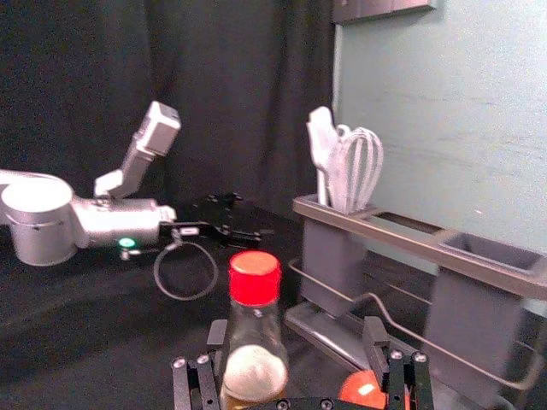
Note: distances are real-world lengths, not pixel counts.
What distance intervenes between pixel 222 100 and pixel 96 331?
614 mm

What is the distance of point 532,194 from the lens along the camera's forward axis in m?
0.66

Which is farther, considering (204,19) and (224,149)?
(224,149)

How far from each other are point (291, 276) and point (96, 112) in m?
0.53

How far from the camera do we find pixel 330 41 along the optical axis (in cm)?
88.4

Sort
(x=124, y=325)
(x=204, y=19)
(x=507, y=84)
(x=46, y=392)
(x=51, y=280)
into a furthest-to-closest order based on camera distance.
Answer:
(x=204, y=19) → (x=507, y=84) → (x=51, y=280) → (x=124, y=325) → (x=46, y=392)

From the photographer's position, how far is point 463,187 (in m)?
0.76

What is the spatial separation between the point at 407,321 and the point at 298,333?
149 millimetres

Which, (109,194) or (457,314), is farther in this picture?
(109,194)

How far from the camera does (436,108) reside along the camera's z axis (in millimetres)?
763

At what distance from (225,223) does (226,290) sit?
0.354 ft

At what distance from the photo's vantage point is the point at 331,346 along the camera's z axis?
1.182 ft

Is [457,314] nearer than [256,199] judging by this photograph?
Yes

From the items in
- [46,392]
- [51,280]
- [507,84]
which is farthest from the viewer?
[507,84]

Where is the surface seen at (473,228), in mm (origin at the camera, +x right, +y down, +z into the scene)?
(453, 51, 756)

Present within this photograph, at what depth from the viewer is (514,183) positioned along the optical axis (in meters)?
0.68

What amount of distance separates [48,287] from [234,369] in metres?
0.41

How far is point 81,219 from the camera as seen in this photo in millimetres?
360

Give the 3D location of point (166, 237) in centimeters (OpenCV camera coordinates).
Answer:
(-13.2, 3.9, 41.7)

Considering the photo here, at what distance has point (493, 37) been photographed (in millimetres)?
661

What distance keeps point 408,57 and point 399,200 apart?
13.63 inches

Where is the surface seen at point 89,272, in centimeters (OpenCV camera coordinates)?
(-28.0, 10.3, 51.0)

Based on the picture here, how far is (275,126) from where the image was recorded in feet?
3.02
